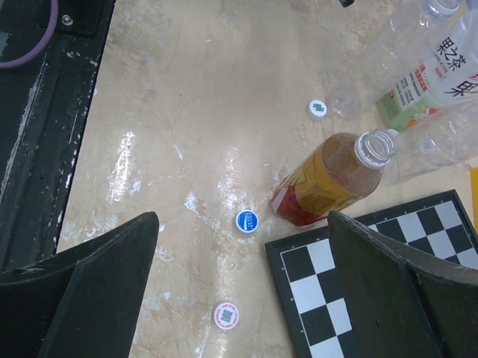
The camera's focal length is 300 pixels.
**Question:** Suppose the right arm holds the blue cap seen at [246, 219] and the left arm holds the bottle seen at [340, 173], each across its width. Which arm has its fingers closer together, left arm or right arm?
**Answer:** right arm

**Question:** Which is horizontally closer to the left edge of the image, the blue cap seen at [246, 219] or the bottle seen at [340, 173]?
**Answer:** the blue cap

**Question:** Would the blue cap seen at [246, 219] overhang the gripper less than the bottle seen at [340, 173] does?
**Answer:** yes

